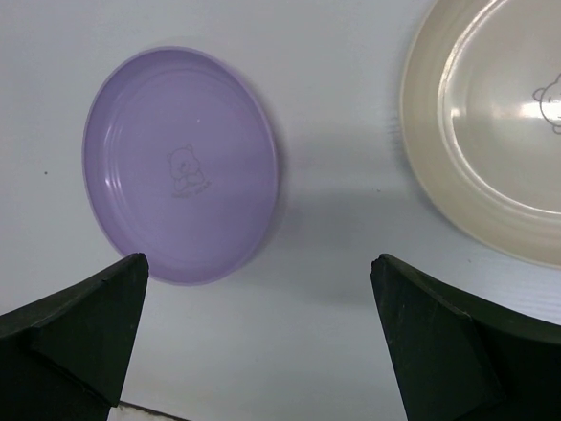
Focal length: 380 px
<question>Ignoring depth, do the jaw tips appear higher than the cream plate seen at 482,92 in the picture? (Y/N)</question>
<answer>N</answer>
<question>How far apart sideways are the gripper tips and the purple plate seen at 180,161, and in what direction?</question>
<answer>71mm to the left</answer>
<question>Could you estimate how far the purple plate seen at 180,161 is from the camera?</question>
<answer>About 333mm</answer>
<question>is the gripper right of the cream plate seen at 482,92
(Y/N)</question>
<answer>N</answer>
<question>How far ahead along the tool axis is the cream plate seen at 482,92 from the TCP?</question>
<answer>About 122mm</answer>
